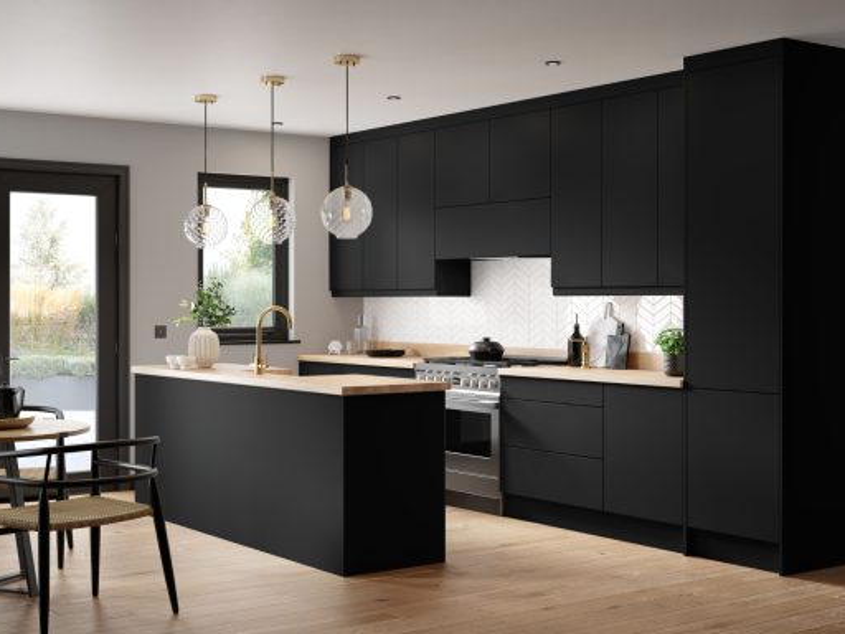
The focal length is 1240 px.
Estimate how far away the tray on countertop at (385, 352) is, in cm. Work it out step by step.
Edges: (365, 352), (405, 353)
Physical size: about 28.2 cm
Size in the image = sqrt((405 - 365)^2 + (353 - 352)^2) = 40 px
Distance from the camera = focal length * physical size / size in the image = 1240 * 28.2 / 40 = 874.2 cm
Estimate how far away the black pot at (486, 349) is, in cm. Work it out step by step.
Edges: (469, 350), (504, 350)
Physical size: about 22.2 cm
Size in the image = 504 - 469 = 35 px
Distance from the camera = focal length * physical size / size in the image = 1240 * 22.2 / 35 = 786.5 cm
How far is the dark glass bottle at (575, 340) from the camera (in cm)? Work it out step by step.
Edges: (577, 315), (569, 365)
Physical size: about 30.3 cm
Size in the image = sqrt((577 - 569)^2 + (365 - 315)^2) = 51 px
Distance from the camera = focal length * physical size / size in the image = 1240 * 30.3 / 51 = 736.7 cm
